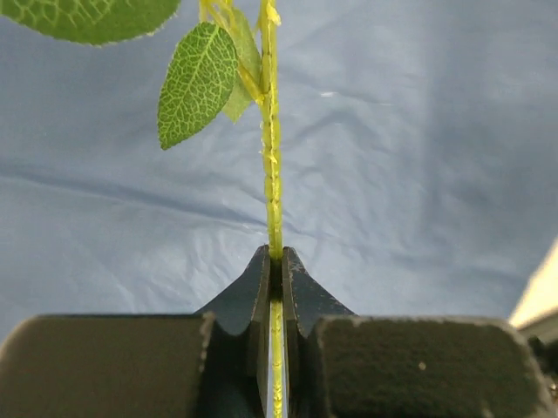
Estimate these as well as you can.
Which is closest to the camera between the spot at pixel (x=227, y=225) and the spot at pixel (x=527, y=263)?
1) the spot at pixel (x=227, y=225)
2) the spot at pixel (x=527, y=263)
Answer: 1) the spot at pixel (x=227, y=225)
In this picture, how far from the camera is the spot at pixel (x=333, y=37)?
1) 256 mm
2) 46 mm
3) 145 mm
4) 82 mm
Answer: 1) 256 mm
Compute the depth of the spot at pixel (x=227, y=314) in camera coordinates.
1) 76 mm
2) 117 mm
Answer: 1) 76 mm
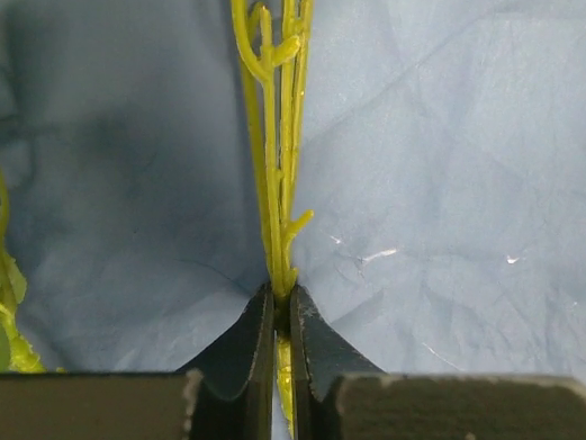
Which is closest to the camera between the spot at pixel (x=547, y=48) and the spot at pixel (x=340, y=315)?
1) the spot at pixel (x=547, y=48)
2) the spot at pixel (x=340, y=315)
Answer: 1) the spot at pixel (x=547, y=48)
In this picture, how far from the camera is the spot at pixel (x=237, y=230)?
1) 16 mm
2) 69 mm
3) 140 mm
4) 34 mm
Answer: 3) 140 mm
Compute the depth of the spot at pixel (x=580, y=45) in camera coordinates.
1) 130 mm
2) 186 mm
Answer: 1) 130 mm
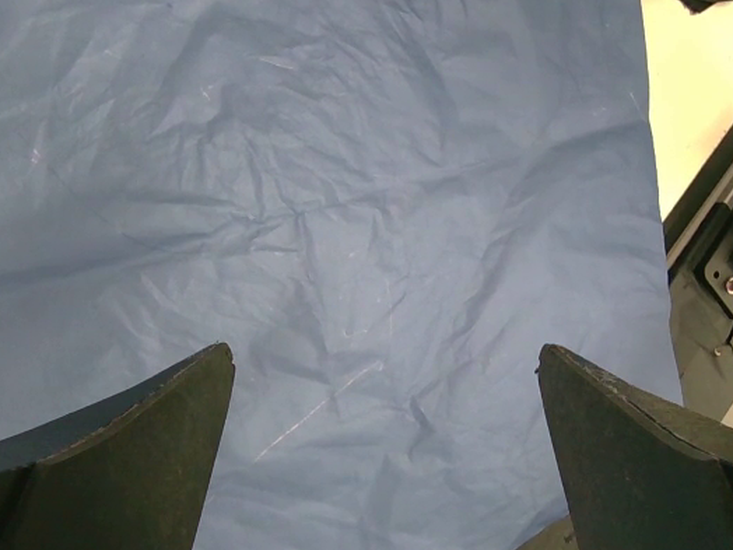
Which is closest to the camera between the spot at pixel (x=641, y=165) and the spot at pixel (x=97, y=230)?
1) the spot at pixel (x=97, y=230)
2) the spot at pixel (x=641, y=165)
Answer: 1) the spot at pixel (x=97, y=230)
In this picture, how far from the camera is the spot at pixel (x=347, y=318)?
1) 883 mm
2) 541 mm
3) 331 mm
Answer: 3) 331 mm
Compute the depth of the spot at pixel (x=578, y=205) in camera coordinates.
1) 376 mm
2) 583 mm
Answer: 1) 376 mm
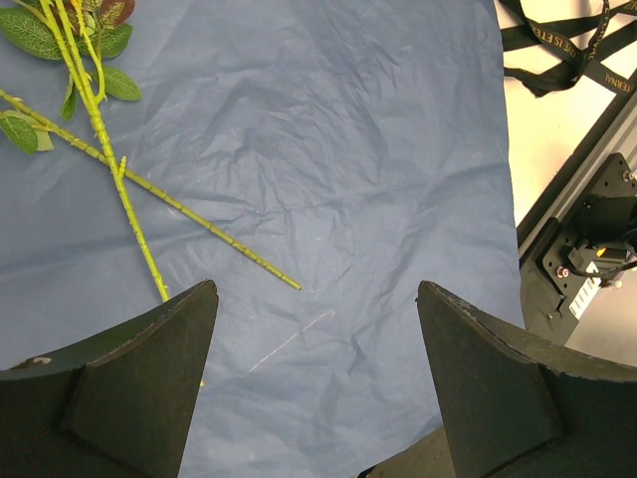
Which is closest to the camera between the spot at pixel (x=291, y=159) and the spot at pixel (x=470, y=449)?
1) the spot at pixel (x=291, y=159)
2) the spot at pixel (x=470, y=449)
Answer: 2) the spot at pixel (x=470, y=449)
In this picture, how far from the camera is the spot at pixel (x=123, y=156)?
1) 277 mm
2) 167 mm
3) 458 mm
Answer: 1) 277 mm
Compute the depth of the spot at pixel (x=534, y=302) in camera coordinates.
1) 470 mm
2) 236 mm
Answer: 1) 470 mm
